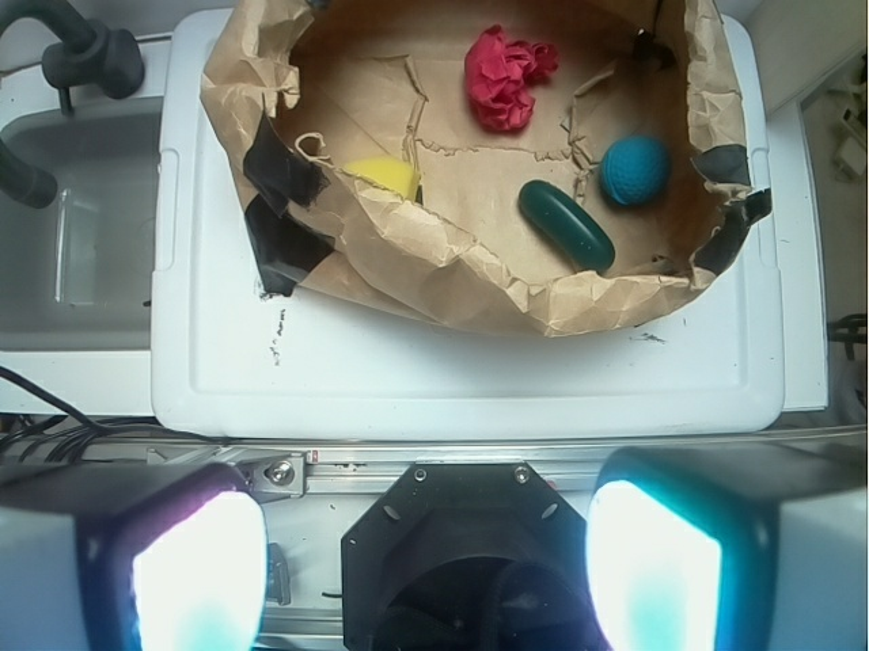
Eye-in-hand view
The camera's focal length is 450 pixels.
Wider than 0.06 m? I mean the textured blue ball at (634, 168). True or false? false
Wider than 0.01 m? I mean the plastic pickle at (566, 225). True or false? true
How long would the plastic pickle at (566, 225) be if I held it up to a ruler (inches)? 3 in
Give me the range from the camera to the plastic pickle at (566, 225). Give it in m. 0.27 m
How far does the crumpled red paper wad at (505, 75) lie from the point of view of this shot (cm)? 25 cm
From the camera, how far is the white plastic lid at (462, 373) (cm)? 28 cm
